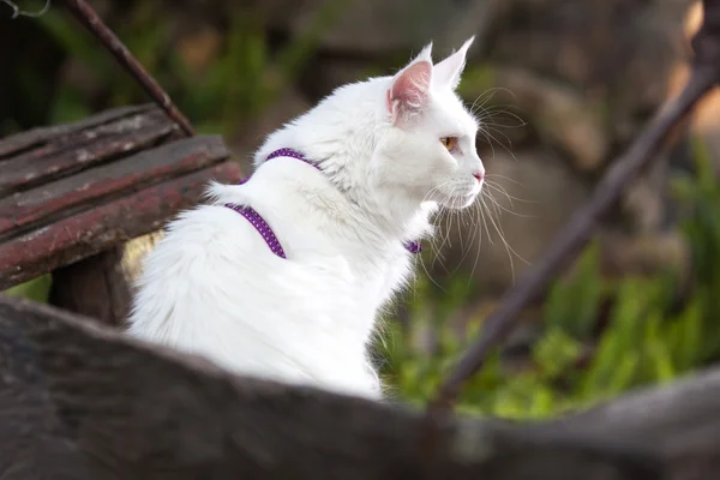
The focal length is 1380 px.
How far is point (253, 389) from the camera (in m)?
0.875
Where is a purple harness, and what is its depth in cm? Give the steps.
Position in the image: (265, 226)
Opposite edges: (227, 204), (421, 250)
Size in pixels = √((421 − 227)² + (250 − 204)²) = 199 px
Actual size ≈ 17.2 cm
Depth = focal length × actual size ÷ size in pixels = 1380 × 17.2 ÷ 199 = 119.3 cm
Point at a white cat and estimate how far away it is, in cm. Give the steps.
Position in the image: (317, 233)
Opposite edges: (195, 352), (472, 39)
Size in pixels = √((472 − 195)² + (352 − 39)²) = 418 px
Actual size ≈ 37.3 cm
Depth = focal length × actual size ÷ size in pixels = 1380 × 37.3 ÷ 418 = 123.1 cm
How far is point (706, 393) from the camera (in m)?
0.834
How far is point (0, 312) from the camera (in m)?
1.033
